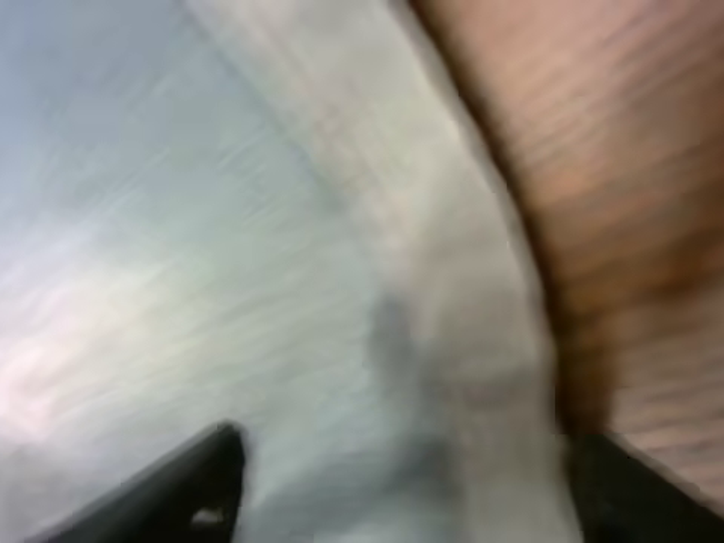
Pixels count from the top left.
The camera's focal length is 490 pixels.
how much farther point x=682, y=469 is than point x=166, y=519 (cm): 4.7
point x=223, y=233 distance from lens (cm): 16.0
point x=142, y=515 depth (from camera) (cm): 6.3
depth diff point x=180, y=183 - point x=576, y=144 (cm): 5.8
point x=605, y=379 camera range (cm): 11.8
